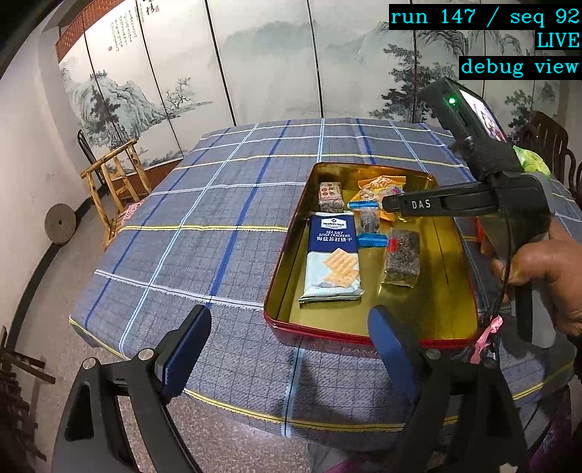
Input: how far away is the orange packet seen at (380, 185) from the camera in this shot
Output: About 26.6 cm.
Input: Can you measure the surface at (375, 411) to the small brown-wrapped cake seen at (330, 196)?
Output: About 25.0 cm.
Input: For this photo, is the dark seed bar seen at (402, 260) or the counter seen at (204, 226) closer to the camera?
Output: The dark seed bar.
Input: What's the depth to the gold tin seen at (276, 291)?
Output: About 18.9 cm.
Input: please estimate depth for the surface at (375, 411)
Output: About 13.8 cm.
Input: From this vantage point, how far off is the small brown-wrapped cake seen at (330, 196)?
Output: About 28.4 cm.
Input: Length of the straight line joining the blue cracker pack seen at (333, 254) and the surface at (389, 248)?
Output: About 5.9 cm.
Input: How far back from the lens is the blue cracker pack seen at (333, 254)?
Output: About 23.1 cm.
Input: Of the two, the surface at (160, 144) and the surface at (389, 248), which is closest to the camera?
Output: The surface at (389, 248).
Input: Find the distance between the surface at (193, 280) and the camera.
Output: About 25.4 cm.
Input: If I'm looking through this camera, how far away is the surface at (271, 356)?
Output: About 18.5 cm.
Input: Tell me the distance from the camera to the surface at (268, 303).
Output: About 17.1 cm.
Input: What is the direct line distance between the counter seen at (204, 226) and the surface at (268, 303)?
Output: About 20.3 cm.
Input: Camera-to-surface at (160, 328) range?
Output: About 21.2 cm.
